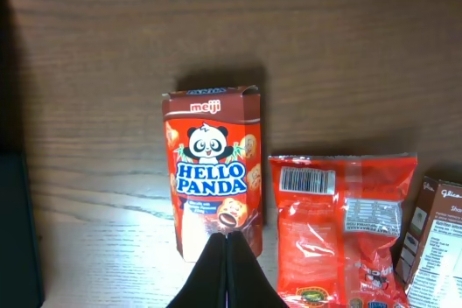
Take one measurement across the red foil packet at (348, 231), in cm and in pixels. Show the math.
Physical size: about 9.5 cm
Edge pixels: (277, 231), (400, 231)
Apparent size = 400 - 277 = 123 px
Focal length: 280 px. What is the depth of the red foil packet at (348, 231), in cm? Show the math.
Distance = focal length * physical size / apparent size = 280 * 9.5 / 123 = 21.6 cm
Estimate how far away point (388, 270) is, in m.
0.23
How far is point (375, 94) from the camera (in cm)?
23.8
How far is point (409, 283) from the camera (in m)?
0.24
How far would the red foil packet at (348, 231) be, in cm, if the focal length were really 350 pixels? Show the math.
Distance = focal length * physical size / apparent size = 350 * 9.5 / 123 = 27.0 cm
